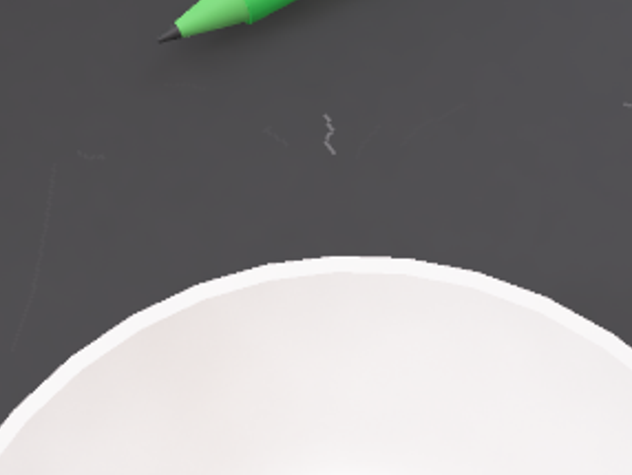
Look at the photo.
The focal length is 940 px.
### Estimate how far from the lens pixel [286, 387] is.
173 mm

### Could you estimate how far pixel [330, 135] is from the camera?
210 mm

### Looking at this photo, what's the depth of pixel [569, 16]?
222 mm

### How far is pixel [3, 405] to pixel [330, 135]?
89 mm

